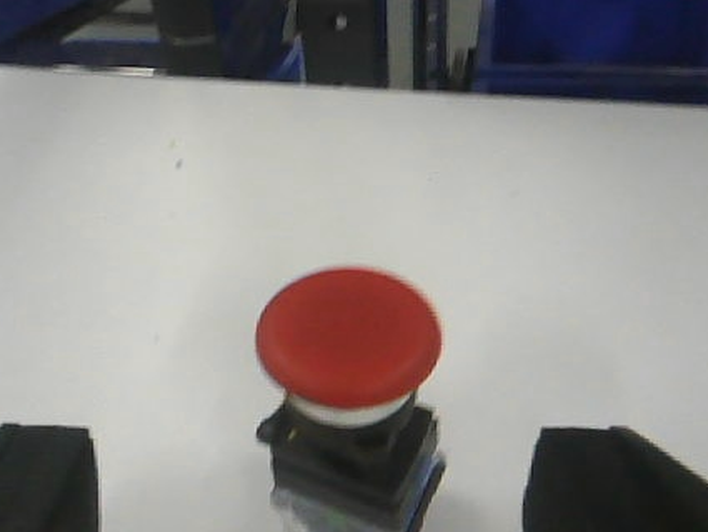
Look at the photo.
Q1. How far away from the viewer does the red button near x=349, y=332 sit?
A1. about 0.148 meters

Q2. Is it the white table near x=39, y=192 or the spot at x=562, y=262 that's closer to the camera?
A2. the spot at x=562, y=262

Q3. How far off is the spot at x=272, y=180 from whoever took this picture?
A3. about 0.315 meters

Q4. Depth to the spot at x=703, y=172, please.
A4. about 0.302 meters

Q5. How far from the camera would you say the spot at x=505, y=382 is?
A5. about 0.233 meters

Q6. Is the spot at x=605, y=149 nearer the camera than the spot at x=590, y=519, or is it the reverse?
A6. the spot at x=590, y=519

